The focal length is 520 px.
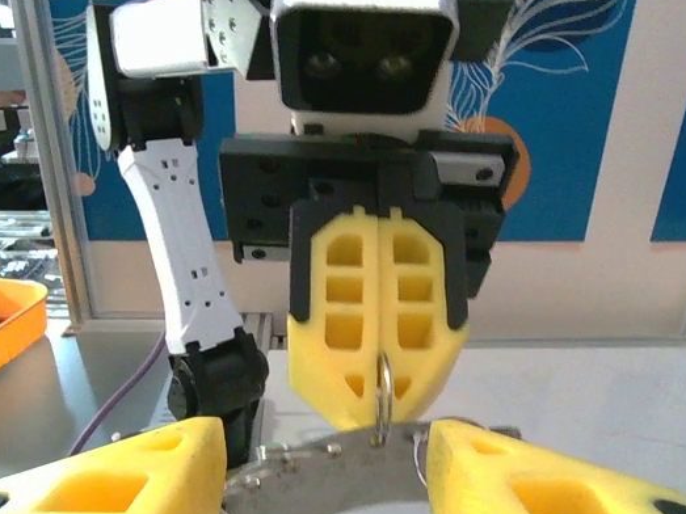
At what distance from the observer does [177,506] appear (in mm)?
66

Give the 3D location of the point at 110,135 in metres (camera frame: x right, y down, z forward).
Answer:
(-0.203, -0.106, 0.441)

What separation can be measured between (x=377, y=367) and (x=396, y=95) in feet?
0.240

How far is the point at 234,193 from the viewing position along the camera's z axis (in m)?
0.173

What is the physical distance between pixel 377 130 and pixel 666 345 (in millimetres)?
865

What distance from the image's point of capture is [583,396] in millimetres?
668

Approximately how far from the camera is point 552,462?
2.94 inches

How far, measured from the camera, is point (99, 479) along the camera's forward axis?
0.231 ft

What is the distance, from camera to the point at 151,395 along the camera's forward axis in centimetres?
63.2

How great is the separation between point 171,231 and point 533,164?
556 millimetres

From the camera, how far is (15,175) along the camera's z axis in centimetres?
145.3

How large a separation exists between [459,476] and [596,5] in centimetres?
78.4

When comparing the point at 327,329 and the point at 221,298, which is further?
the point at 221,298

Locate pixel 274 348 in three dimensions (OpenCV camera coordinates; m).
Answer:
(-0.103, 0.136, 0.768)

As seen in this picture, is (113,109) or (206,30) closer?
(206,30)

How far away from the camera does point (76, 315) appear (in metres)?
0.778

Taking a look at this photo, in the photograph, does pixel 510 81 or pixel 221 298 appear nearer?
pixel 221 298

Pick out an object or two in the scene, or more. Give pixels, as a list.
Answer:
- keyring [384, 396]
